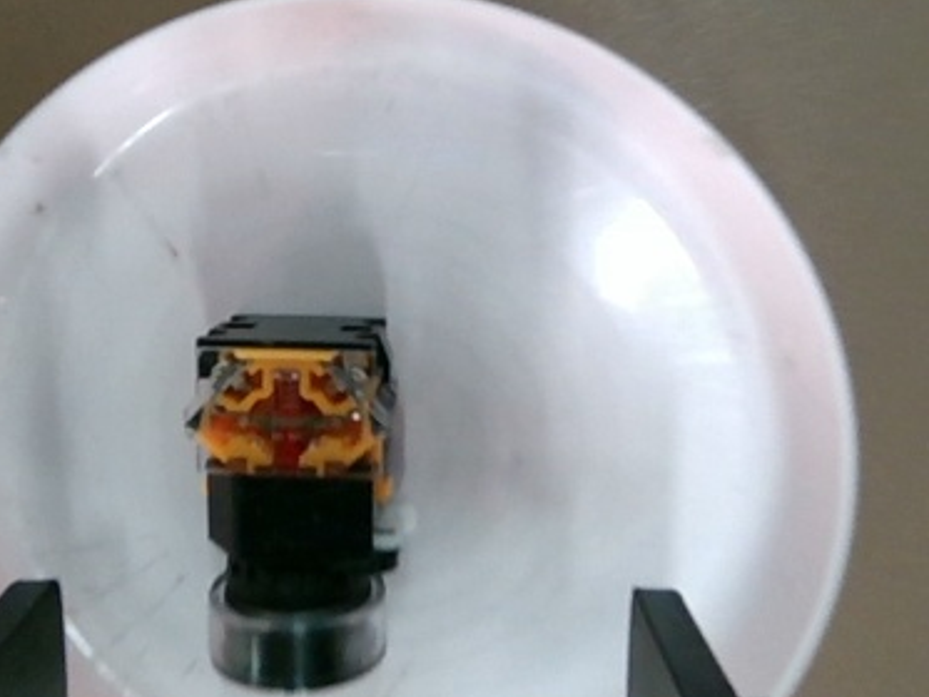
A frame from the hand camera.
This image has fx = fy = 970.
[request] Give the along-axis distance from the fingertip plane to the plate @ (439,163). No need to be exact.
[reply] Approx. 3 cm
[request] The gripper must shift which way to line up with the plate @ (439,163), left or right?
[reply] Right
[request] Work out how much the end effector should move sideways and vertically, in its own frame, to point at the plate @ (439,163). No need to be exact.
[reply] 1 cm to the right, then 8 cm up
